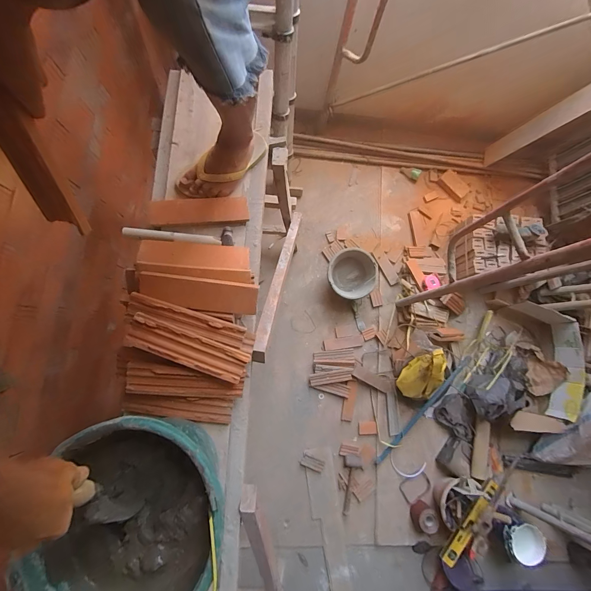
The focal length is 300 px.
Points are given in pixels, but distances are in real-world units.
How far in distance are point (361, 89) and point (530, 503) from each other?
244.3cm

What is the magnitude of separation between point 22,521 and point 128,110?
1.257 meters

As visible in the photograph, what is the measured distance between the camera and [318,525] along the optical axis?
1.518 meters

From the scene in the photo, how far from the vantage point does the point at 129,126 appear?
3.611 ft

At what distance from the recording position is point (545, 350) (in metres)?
1.704

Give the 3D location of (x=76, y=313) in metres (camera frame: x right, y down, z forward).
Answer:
(-0.651, 0.054, 0.882)

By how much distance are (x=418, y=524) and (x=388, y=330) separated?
1.017 meters

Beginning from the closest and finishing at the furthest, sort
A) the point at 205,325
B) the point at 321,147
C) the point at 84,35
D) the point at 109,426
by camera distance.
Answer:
the point at 109,426, the point at 205,325, the point at 84,35, the point at 321,147

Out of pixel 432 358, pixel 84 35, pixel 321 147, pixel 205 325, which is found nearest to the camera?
pixel 205 325

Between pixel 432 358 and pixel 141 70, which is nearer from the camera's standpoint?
pixel 141 70

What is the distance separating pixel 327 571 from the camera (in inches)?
58.42

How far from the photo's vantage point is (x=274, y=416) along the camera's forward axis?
162.2cm

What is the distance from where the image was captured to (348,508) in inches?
60.83

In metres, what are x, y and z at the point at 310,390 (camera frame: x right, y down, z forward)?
(0.082, 0.528, 1.650)

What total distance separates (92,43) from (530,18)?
1731mm

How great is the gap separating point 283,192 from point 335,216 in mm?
924

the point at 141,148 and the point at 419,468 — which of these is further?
the point at 419,468

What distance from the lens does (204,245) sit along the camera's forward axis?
70.2 centimetres

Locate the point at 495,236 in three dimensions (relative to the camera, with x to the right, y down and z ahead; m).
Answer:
(1.121, -0.332, 1.666)

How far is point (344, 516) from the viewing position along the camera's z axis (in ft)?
5.024

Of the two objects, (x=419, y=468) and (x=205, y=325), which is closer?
(x=205, y=325)

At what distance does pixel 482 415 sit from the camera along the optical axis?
1.583m

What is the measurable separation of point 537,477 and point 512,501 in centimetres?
23.6
